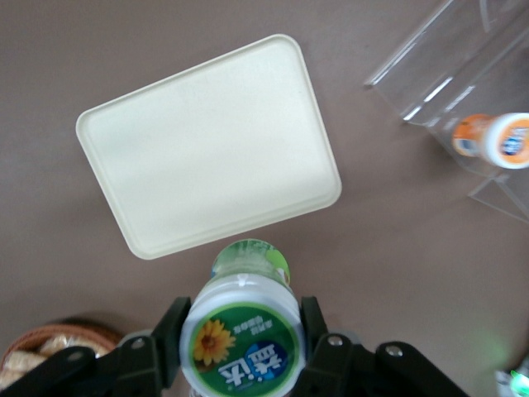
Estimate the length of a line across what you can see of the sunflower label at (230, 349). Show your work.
Actual span ≈ 4.3 cm
Endpoints: (189, 349), (297, 349)
Apparent span = 297 - 189 = 108 px
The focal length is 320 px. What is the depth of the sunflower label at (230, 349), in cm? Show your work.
Depth = focal length * actual span / apparent span = 320 * 4.3 / 108 = 12.7 cm
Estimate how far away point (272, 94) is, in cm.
47.9
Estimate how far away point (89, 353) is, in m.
0.101
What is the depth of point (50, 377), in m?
0.089
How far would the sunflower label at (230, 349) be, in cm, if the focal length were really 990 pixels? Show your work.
Depth = focal length * actual span / apparent span = 990 * 4.3 / 108 = 39.4 cm
